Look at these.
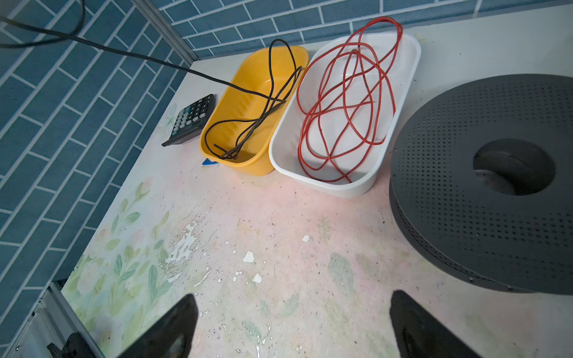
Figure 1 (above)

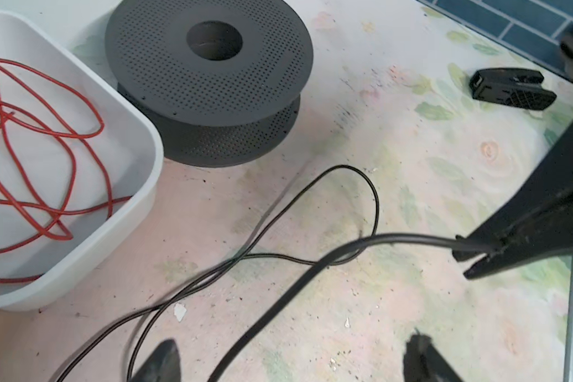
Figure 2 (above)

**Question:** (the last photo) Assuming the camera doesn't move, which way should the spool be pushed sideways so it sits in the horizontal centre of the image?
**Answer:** right

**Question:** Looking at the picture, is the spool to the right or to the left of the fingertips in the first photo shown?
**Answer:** right

